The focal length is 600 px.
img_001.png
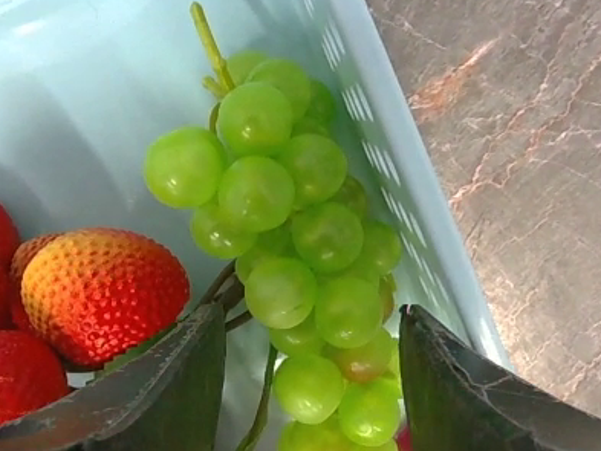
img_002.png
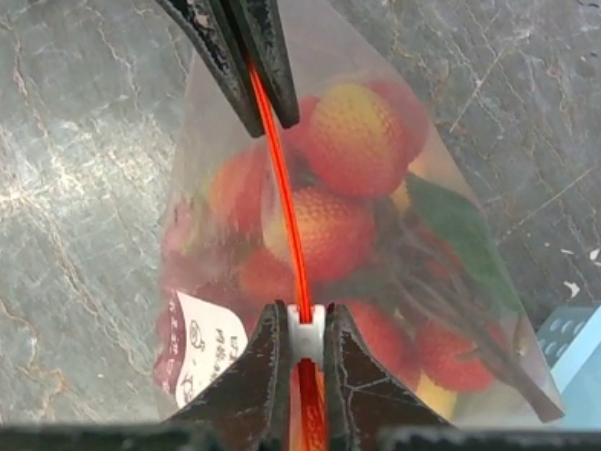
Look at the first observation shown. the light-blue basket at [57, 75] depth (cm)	20
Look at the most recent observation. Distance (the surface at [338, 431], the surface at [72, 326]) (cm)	31
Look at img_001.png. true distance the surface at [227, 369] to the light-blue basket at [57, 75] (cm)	11
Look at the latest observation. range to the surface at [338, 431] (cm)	7
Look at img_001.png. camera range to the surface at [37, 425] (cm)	8
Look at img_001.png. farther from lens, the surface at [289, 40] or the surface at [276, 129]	surface at [289, 40]
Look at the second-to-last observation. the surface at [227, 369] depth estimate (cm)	21
